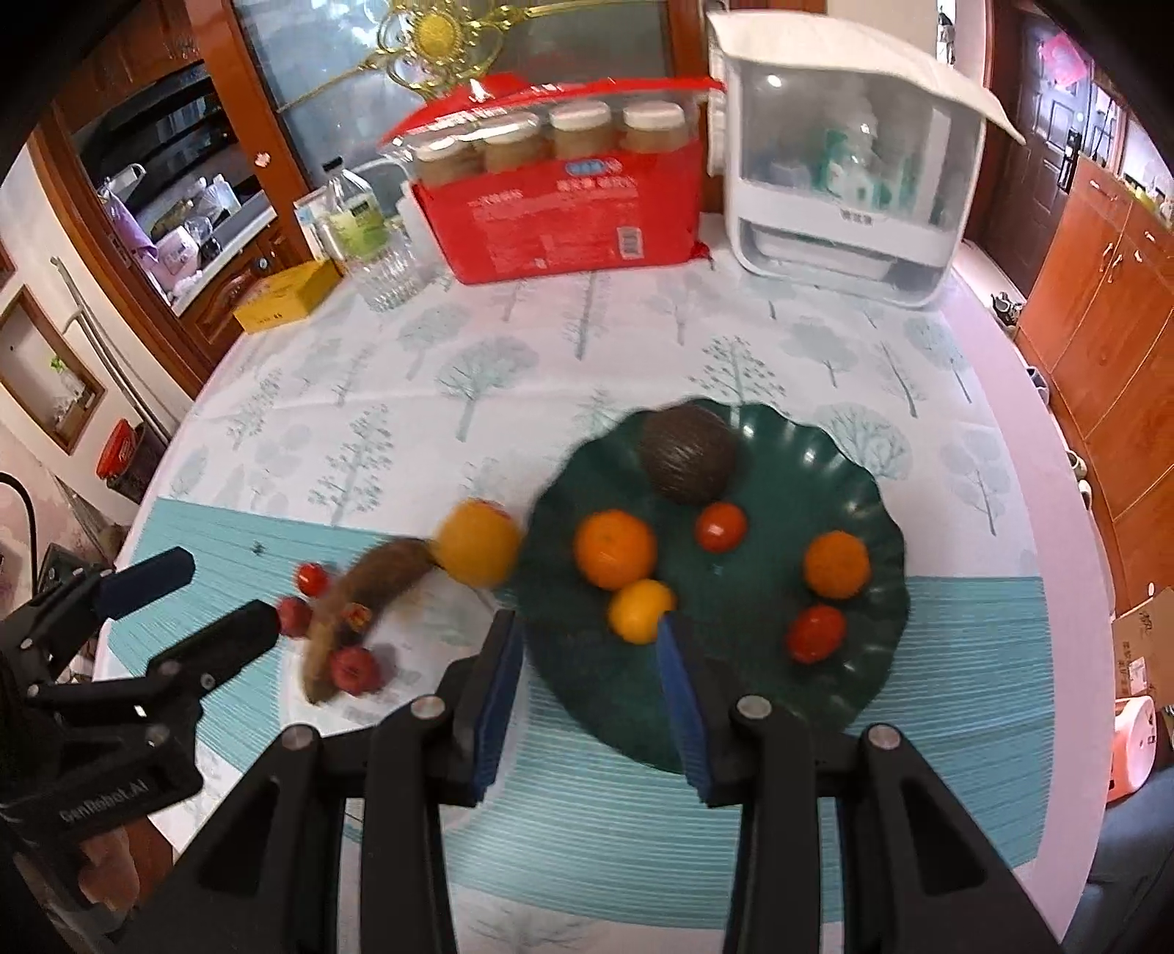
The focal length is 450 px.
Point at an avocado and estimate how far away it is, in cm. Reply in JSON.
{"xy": [687, 445], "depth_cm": 25.4}
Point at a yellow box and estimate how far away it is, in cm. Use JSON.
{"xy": [287, 296], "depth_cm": 49.8}
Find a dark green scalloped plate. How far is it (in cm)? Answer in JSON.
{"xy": [797, 488], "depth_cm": 27.9}
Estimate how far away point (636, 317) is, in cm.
40.2
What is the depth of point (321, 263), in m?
0.525
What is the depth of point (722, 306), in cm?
39.6
